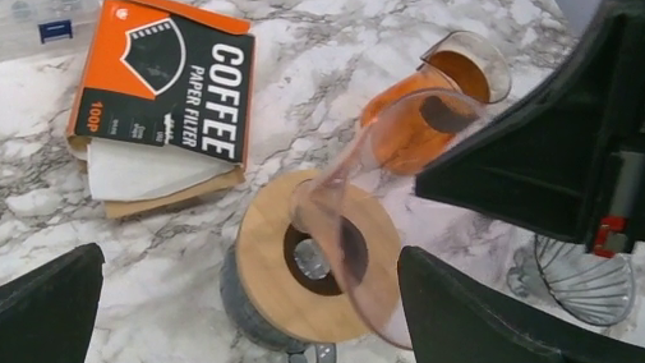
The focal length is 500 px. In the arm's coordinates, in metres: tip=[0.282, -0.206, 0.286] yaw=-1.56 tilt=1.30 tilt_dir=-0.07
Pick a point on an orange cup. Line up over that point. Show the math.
Orange cup: at (454, 73)
Where the gripper would land: (159, 353)
Gap right in the image: about 0.229 m
Gap up in the image: about 0.237 m
Image right, in the arm's axes = (cos(yaw), sin(yaw)) = (cos(-1.56), sin(-1.56)) = (0.011, -1.000)
Image up, in the arm's axes = (-sin(yaw), cos(yaw)) = (1.000, 0.011)
Move = gap right * image right + gap up * image up = 0.229 * (0.011, -1.000) + 0.237 * (1.000, 0.011) = (0.240, -0.226) m
Target = tip + move = (0.282, -0.206) + (0.240, -0.226) = (0.522, -0.432) m
Distance to move = sqrt(0.240^2 + (-0.226)^2) = 0.330 m
Already lined up (within 0.02 m)? 0.330 >= 0.02, so no
